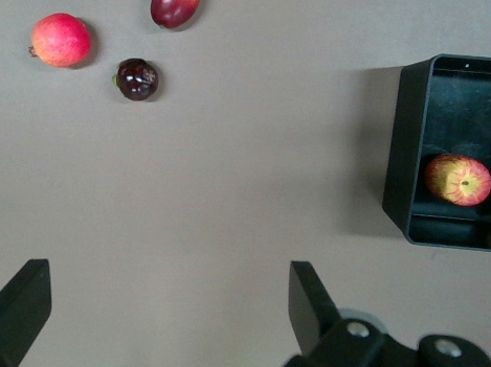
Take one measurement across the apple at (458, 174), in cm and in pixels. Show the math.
Real span ≈ 6.5 cm
Opposite edges: (450, 201), (465, 156)
Span in pixels = sqrt((465 - 450)^2 + (201 - 156)^2) = 47 px
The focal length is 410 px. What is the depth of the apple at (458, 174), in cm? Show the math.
Depth = focal length * real span / span in pixels = 410 * 6.5 / 47 = 56.7 cm
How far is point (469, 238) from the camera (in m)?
0.533
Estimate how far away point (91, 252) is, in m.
0.649
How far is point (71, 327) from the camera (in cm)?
66.6
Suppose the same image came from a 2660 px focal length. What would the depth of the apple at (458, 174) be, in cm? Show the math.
Depth = focal length * real span / span in pixels = 2660 * 6.5 / 47 = 367.9 cm
